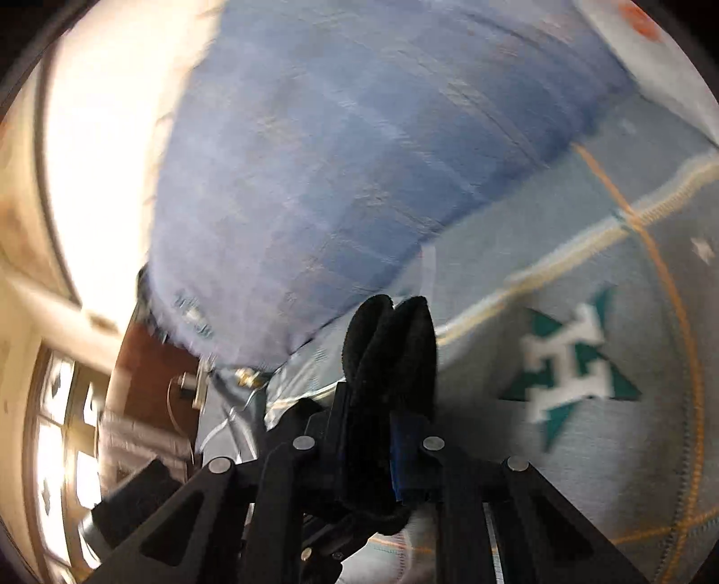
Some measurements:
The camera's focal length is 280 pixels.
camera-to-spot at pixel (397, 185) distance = 28.4 centimeters
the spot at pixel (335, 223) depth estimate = 34.2 centimeters
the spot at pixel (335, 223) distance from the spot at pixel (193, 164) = 26.3 centimeters
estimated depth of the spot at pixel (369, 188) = 29.4 centimeters
